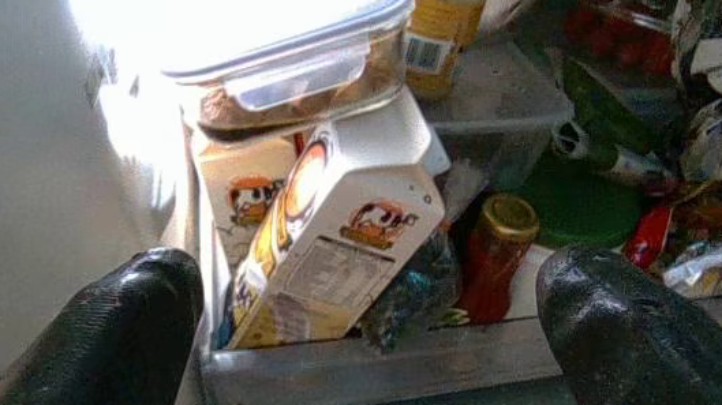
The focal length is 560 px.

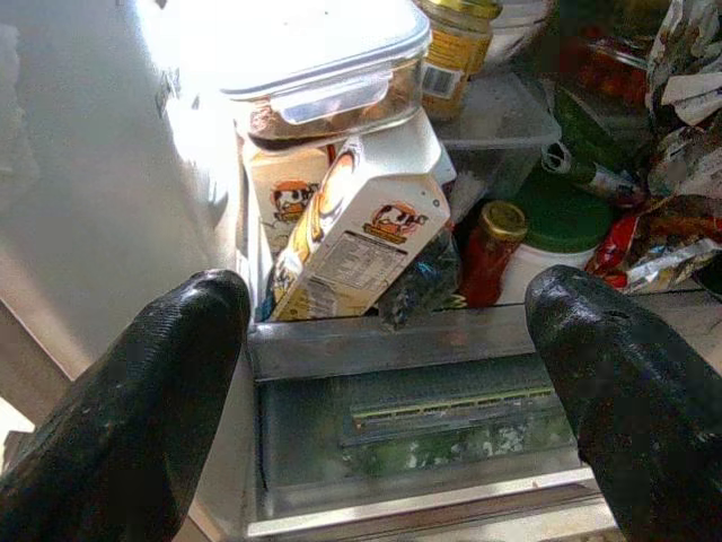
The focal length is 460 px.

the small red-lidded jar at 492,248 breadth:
38 mm
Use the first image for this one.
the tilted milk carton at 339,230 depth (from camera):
311 mm
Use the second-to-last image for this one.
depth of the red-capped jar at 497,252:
363 mm
